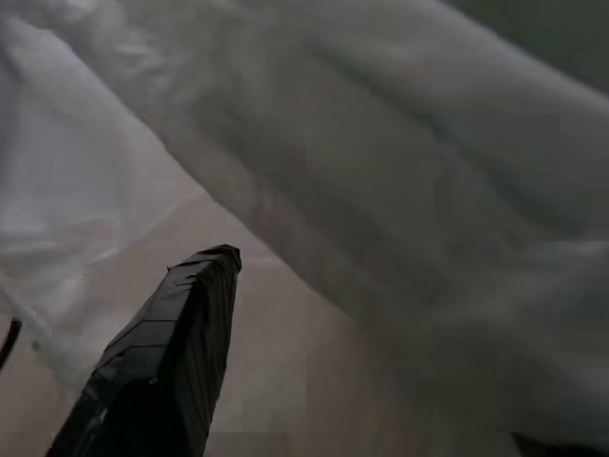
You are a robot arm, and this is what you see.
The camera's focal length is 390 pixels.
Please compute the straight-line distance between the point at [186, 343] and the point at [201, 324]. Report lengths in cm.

0.6 centimetres

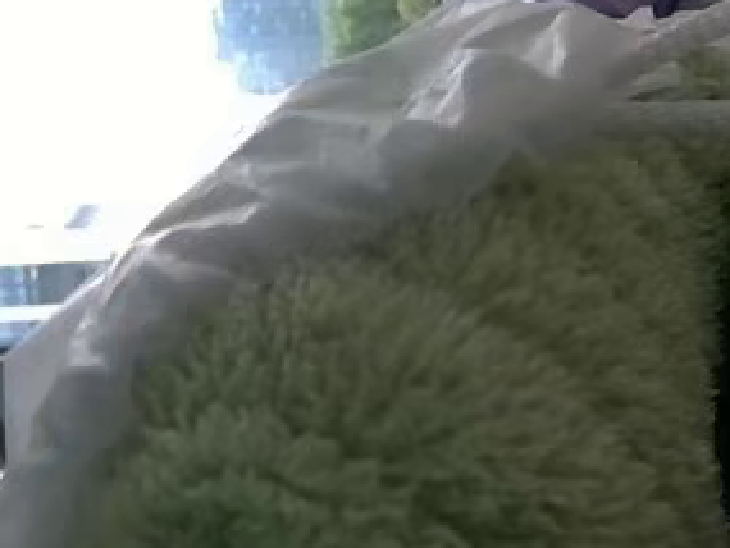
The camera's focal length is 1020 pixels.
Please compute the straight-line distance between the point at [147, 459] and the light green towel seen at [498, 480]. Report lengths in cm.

2.1 centimetres

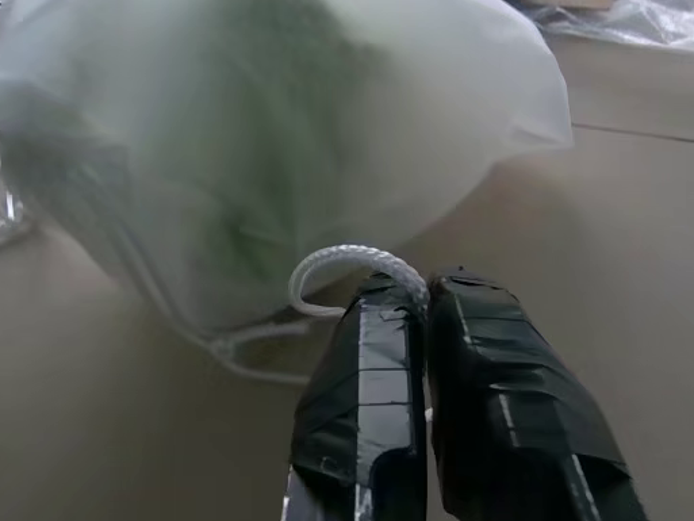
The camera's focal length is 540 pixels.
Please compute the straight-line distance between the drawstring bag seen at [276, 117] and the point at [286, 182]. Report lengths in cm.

1.9 centimetres

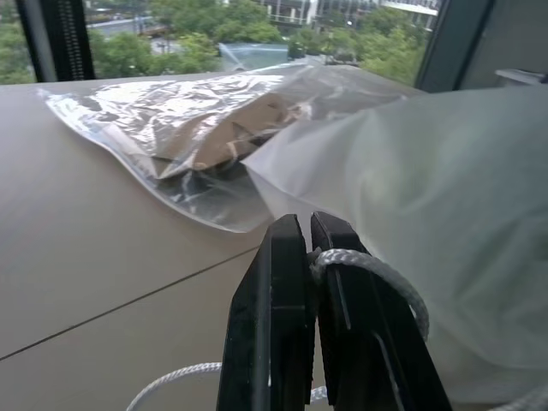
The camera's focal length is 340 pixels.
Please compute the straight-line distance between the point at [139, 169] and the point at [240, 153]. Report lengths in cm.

7.3 centimetres

